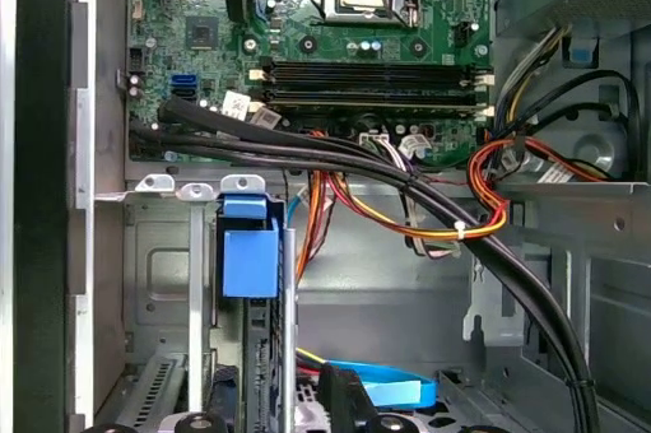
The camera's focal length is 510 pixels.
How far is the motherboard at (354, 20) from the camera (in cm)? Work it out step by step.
True size ~ 24.3 cm
Endpoints: (129, 20), (488, 20)
Size in pixels = 488 - 129 = 359 px
Distance from the camera = focal length * true size / size in pixels = 510 * 24.3 / 359 = 34.5 cm
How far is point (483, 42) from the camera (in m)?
0.341
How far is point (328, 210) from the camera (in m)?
0.353
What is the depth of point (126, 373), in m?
0.340
